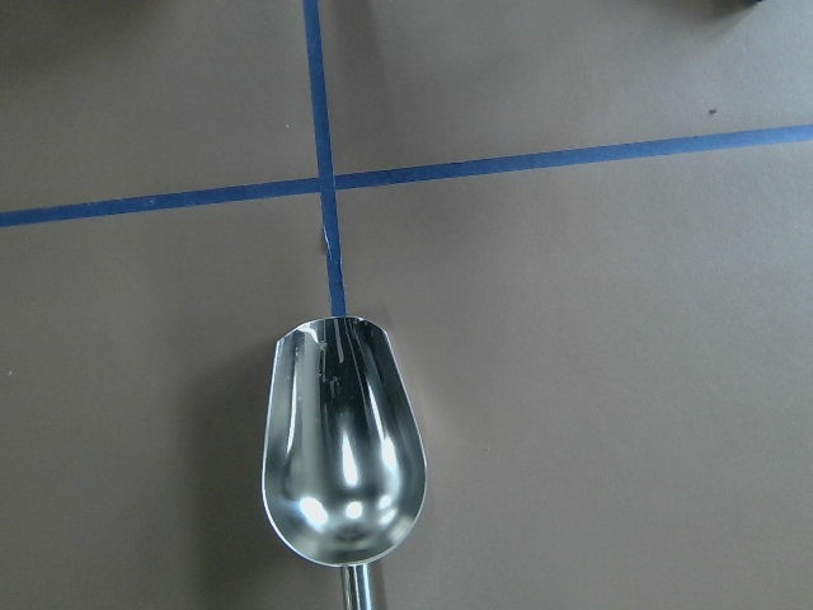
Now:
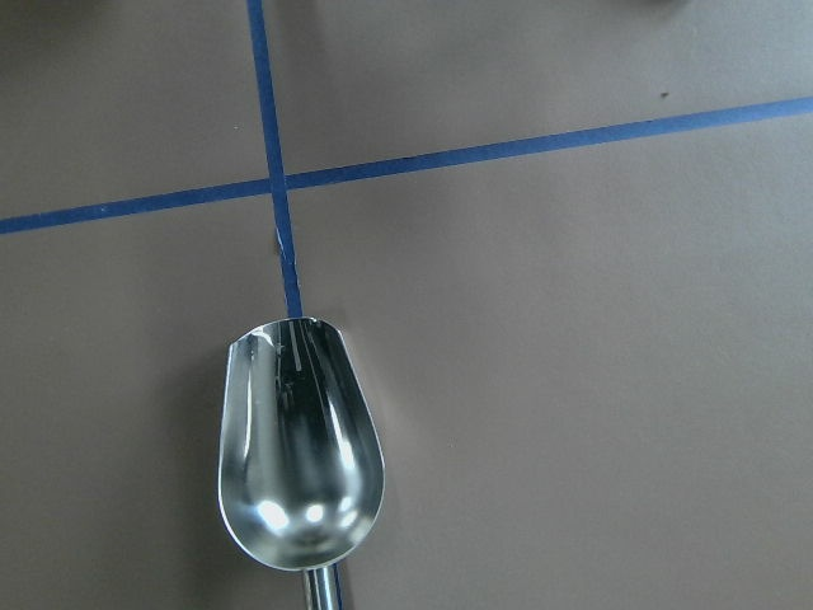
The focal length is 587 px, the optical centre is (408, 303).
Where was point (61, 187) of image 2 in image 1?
[112, 177]
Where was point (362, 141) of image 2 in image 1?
[412, 145]
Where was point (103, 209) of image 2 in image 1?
[153, 201]
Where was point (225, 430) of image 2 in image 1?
[270, 424]
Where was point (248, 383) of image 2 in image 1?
[293, 378]
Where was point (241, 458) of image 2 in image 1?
[284, 452]
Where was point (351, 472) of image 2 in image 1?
[391, 470]
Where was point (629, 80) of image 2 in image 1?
[677, 96]
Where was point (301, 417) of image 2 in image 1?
[345, 414]
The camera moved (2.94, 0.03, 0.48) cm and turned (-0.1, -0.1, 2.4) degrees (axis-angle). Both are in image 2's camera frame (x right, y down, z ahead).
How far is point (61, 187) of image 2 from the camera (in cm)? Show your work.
In image 1: (112, 177)
Lens distortion: small
Corrected for the turn = (112, 177) rotated by (0.1, 0.1, -2.4) degrees = (108, 189)
Disparity in x = 108 - 61 = 47 px
Pixels from centre = 108 - 408 = -300 px
Depth = (focal length * move right - pixels from centre * move ahead) / disparity = (587 * 2.94 - (-300) * 0.48) / 47 = (1725.78 - (-144)) / 47 = 1869.78 / 47 = 39.8 cm
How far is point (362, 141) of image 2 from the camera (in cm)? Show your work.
In image 1: (412, 145)
Lens distortion: small
Corrected for the turn = (412, 145) rotated by (0.1, 0.1, -2.4) degrees = (406, 144)
Disparity in x = 406 - 362 = 44 px
Pixels from centre = 406 - 408 = -2 px
Depth = (focal length * move right - pixels from centre * move ahead) / disparity = (587 * 2.94 - (-2) * 0.48) / 44 = (1725.78 - (-0.96)) / 44 = 1726.74 / 44 = 39.2 cm
